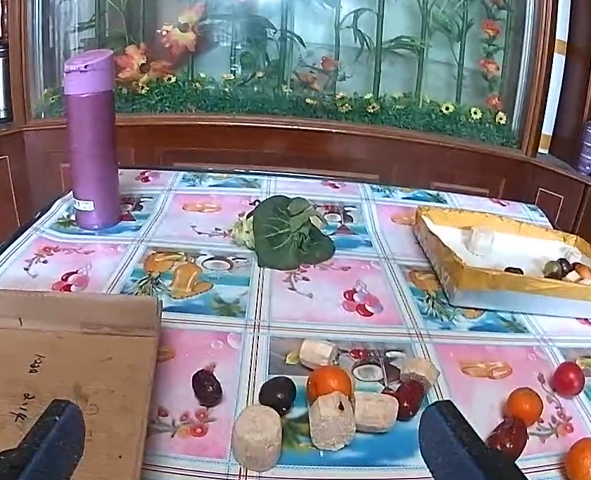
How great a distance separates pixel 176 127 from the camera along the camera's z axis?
1.312m

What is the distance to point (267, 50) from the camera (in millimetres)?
1325

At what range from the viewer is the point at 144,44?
1249 millimetres

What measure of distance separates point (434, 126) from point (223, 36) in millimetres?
766

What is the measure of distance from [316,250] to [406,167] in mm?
1010

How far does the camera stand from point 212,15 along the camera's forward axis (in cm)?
124.5

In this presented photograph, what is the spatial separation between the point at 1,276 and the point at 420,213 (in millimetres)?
506

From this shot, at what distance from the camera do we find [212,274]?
43.9 cm

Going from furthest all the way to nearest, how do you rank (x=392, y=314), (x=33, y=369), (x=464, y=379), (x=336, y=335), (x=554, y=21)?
(x=554, y=21) > (x=392, y=314) > (x=336, y=335) > (x=464, y=379) > (x=33, y=369)

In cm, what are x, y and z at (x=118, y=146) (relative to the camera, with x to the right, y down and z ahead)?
(-57.8, -31.9, 132.8)

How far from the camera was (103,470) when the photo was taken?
8.38 inches

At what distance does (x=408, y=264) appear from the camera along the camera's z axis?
1.652 ft

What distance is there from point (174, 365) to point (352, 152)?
45.94 inches

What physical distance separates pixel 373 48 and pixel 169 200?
1.047 meters

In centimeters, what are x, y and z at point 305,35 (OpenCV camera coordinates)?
(4.6, -67.2, 131.1)

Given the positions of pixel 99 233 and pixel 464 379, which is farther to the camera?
pixel 99 233

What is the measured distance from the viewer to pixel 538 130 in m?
1.370

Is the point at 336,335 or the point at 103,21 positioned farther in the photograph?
the point at 103,21

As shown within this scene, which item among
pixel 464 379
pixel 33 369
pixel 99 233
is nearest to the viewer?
pixel 33 369

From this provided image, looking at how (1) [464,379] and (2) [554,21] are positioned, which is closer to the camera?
(1) [464,379]

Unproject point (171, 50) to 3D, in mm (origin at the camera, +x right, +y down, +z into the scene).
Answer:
(-384, -621, 1263)

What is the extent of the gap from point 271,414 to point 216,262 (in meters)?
0.244

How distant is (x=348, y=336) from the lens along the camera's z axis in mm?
366
